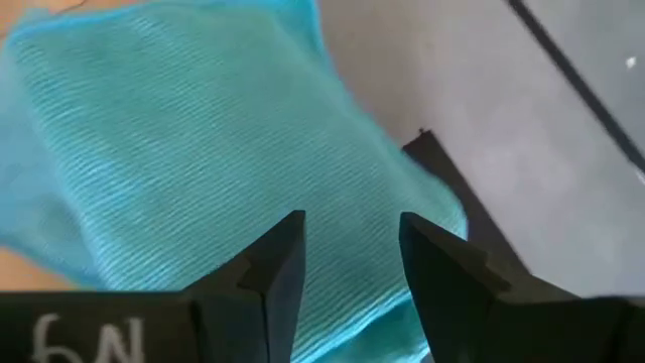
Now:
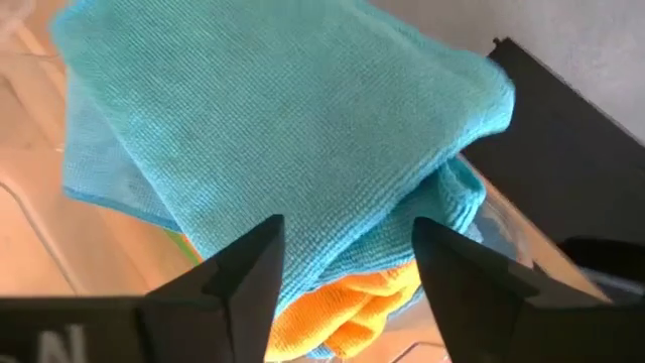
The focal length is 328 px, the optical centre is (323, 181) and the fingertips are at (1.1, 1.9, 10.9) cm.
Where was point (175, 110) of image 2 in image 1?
[147, 171]
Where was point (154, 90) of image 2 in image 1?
[127, 143]
